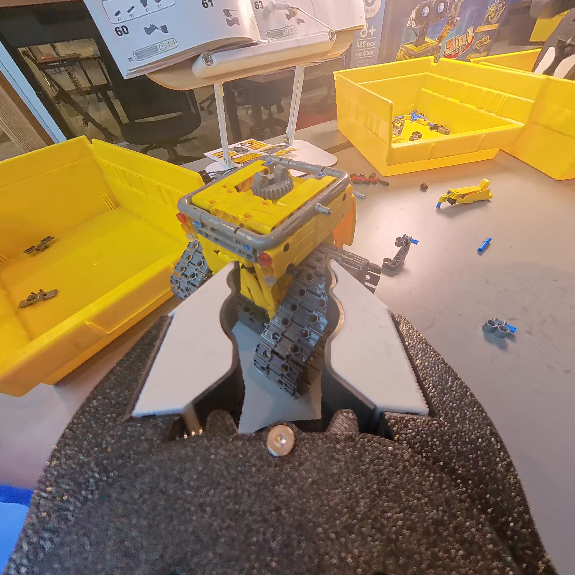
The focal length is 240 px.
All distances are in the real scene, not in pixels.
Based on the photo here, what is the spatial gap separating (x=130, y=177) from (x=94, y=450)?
0.36 metres

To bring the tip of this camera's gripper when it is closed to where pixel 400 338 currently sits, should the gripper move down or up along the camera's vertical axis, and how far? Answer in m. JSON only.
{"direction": "down", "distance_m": 0.032}

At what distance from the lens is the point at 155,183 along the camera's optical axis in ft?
0.91

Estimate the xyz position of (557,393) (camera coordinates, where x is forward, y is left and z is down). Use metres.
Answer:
(0.167, -0.187, 0.073)

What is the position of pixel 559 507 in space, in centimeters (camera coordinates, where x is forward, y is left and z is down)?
(13.1, -14.8, 12.0)

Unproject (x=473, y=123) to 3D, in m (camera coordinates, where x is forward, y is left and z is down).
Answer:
(0.425, -0.328, -0.289)

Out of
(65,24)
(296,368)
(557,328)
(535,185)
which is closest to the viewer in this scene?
(296,368)

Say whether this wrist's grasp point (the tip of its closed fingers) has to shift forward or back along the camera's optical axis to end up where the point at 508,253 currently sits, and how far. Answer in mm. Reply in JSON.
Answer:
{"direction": "forward", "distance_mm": 105}

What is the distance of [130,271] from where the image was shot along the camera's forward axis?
29.3cm

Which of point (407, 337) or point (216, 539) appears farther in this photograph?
point (407, 337)

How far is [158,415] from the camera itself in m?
0.06

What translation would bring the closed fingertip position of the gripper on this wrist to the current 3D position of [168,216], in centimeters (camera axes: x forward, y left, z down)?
(15.7, 15.3, -7.6)

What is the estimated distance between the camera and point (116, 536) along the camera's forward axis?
4.0 centimetres

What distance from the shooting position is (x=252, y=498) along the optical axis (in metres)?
0.04

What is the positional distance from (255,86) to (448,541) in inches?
84.98

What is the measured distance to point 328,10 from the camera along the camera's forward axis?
1.121 feet

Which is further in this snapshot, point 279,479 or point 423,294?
point 423,294

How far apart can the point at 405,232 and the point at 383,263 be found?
0.07m

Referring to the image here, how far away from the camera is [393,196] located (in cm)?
35.4

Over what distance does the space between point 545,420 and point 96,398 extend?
0.804 feet

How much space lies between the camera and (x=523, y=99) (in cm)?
34.4

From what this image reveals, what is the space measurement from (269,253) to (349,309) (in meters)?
0.06

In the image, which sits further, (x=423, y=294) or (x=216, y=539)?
(x=423, y=294)

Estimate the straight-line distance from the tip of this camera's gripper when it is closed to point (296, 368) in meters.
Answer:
0.07

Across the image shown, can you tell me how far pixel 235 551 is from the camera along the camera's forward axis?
3.8 centimetres

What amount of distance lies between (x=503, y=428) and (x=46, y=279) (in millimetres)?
469

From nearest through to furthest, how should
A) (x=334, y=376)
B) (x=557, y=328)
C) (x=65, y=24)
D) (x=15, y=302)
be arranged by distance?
(x=334, y=376) → (x=557, y=328) → (x=15, y=302) → (x=65, y=24)
